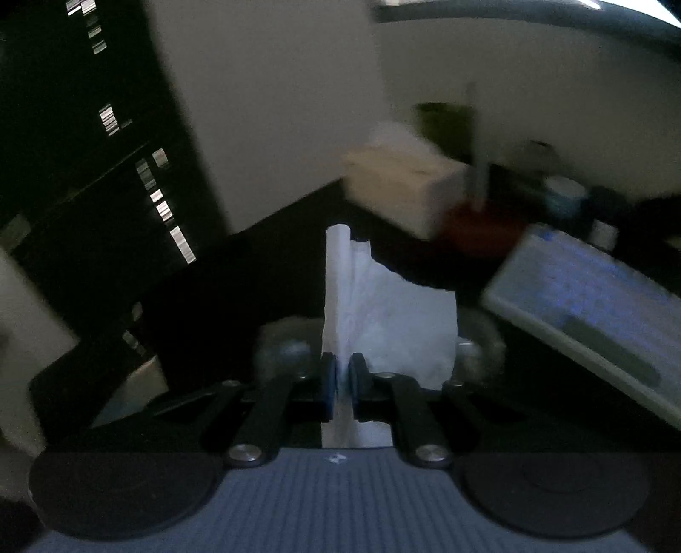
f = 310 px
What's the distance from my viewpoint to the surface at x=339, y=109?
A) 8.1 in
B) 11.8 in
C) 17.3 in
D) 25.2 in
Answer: D
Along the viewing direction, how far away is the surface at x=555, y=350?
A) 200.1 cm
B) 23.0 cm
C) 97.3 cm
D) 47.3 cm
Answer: B
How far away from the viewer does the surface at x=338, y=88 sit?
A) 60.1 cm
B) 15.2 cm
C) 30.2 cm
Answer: A
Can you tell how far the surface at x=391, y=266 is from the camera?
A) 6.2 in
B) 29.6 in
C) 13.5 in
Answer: C
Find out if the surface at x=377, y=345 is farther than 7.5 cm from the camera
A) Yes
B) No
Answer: A
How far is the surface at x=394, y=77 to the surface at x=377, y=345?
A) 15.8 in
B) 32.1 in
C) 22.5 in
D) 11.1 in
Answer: C
